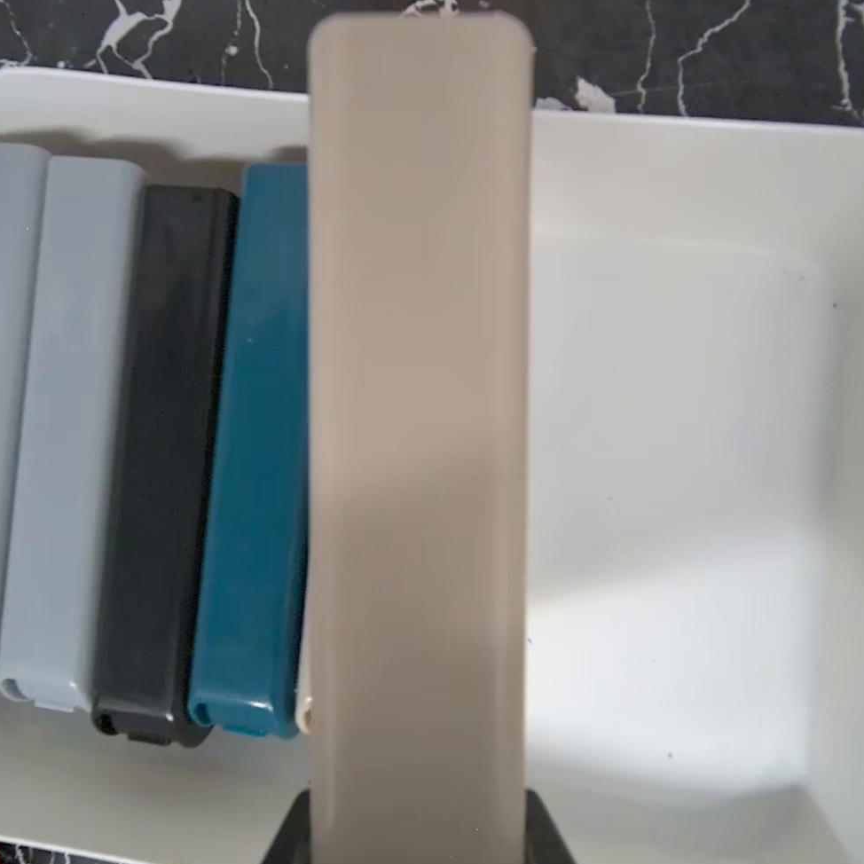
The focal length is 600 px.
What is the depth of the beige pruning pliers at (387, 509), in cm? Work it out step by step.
True size ~ 2.4 cm
Endpoints: (309, 509), (527, 511)
Size in the image = sqrt((527 - 309)**2 + (511 - 509)**2) = 218 px
Distance = focal length * true size / size in the image = 600 * 2.4 / 218 = 6.6 cm
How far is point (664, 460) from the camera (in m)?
0.177
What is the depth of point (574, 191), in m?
0.167
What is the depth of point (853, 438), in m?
0.165
